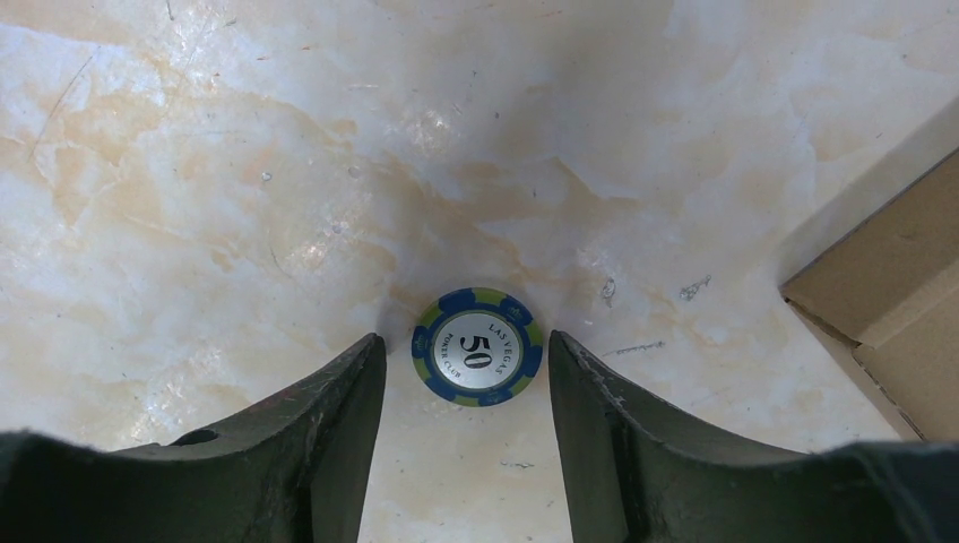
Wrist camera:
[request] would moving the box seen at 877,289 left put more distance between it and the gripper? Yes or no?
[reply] No
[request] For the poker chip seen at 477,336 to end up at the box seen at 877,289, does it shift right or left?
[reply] Right
